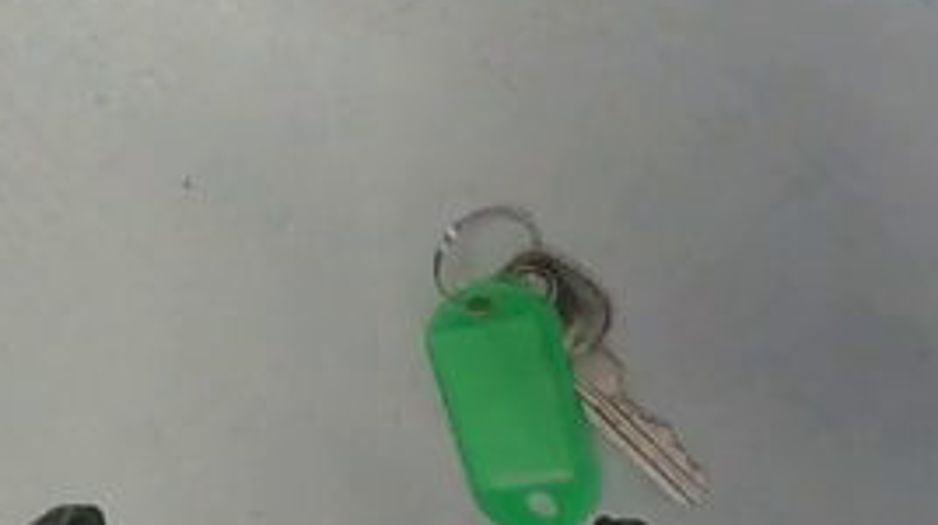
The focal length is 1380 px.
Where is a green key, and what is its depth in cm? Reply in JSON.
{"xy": [491, 337], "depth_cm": 22.2}
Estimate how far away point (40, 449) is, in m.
0.250
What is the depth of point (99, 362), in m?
0.240
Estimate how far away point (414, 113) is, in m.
0.213
